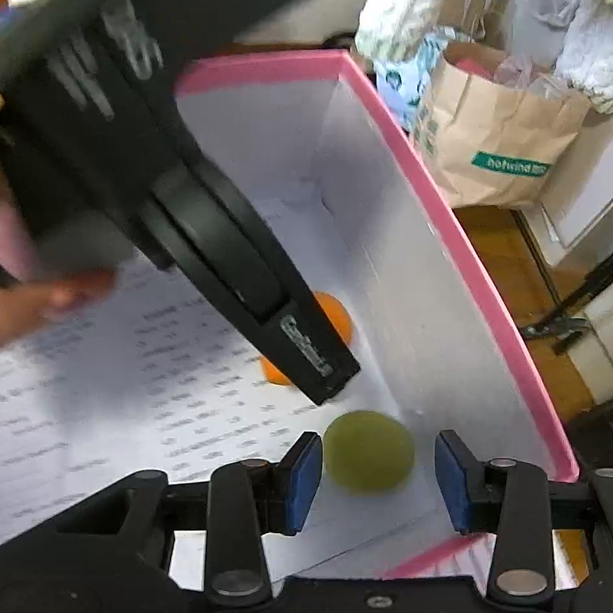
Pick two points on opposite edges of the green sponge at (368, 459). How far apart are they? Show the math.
Actual size ≈ 4.0 cm
Endpoints: (368, 410), (368, 494)
Size in the image = 494 - 410 = 84 px
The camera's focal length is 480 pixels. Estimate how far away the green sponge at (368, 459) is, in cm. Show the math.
Distance = focal length * actual size / size in the image = 480 * 4.0 / 84 = 22.9 cm
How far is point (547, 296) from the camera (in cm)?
119.5
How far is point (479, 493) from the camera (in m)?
0.101
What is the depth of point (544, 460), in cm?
16.2
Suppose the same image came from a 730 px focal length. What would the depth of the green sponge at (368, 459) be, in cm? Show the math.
Distance = focal length * actual size / size in the image = 730 * 4.0 / 84 = 34.8 cm
